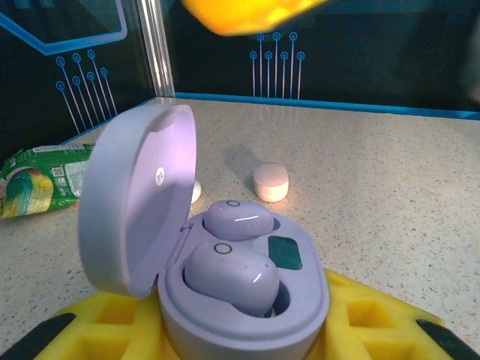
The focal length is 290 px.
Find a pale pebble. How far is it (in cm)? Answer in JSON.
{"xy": [270, 181], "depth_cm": 33.4}
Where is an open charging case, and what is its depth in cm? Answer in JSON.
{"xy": [247, 337], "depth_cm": 5.2}
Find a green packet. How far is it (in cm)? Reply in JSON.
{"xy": [34, 176], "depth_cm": 34.8}
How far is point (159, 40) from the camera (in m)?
0.722
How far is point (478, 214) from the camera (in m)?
0.302
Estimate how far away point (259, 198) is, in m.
0.348
